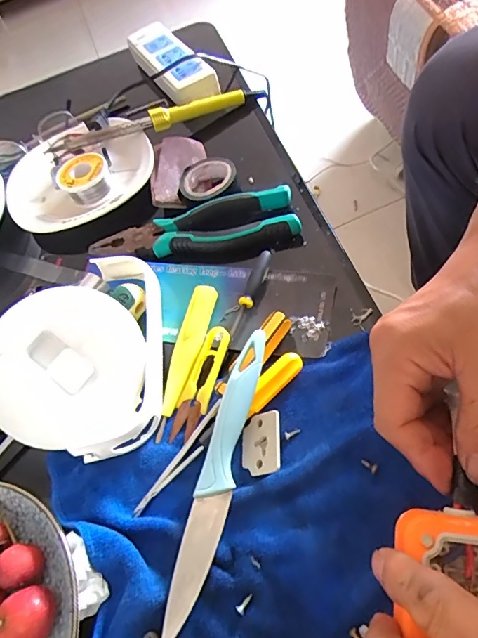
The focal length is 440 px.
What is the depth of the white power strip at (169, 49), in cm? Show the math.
Edges: (138, 30), (205, 97)
True size parallel to the image plane ≈ 12.3 cm
Size in the image = sqrt((205 - 138)^2 + (97 - 30)^2) = 95 px
Depth = focal length * true size / size in the image = 440 * 12.3 / 95 = 57.0 cm
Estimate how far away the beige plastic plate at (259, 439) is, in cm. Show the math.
Edges: (261, 413), (261, 476)
True size parallel to the image plane ≈ 4.3 cm
Size in the image = 476 - 413 = 63 px
Depth = focal length * true size / size in the image = 440 * 4.3 / 63 = 30.0 cm
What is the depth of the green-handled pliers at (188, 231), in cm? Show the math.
Edges: (88, 253), (290, 203)
True size parallel to the image plane ≈ 19.4 cm
Size in the image = sqrt((290 - 88)^2 + (253 - 203)^2) = 208 px
Depth = focal length * true size / size in the image = 440 * 19.4 / 208 = 41.0 cm
